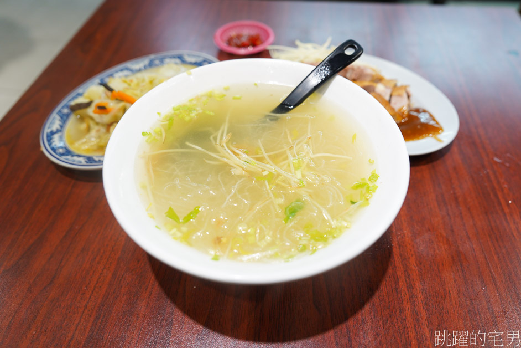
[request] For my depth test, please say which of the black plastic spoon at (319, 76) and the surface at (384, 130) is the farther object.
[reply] the black plastic spoon at (319, 76)
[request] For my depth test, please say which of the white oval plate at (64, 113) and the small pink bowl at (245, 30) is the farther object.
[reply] the small pink bowl
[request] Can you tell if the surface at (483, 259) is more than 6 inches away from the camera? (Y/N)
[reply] Y
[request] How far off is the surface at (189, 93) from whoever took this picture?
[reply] ~30.7 centimetres
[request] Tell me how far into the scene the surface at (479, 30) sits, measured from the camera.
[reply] ~48.0 centimetres
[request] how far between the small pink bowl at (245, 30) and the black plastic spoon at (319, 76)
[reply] ~22.6 centimetres
